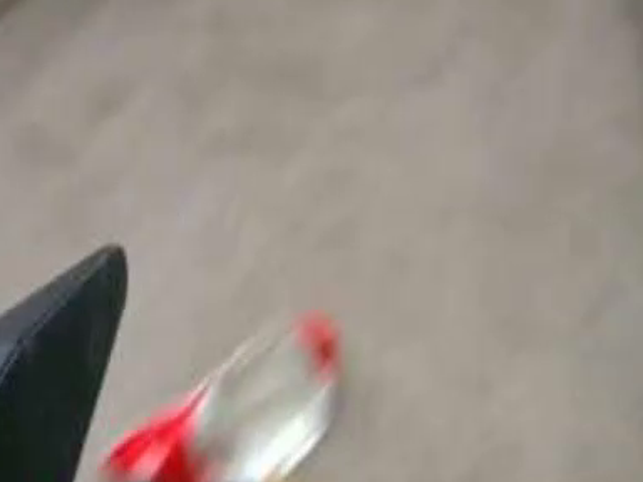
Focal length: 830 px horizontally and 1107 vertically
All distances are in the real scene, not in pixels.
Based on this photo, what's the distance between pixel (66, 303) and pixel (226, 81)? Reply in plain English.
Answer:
roughly 39.0 inches
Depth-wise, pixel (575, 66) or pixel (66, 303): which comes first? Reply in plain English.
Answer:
That would be pixel (66, 303).
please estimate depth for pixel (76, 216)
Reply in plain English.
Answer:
Its depth is about 33.6 inches.
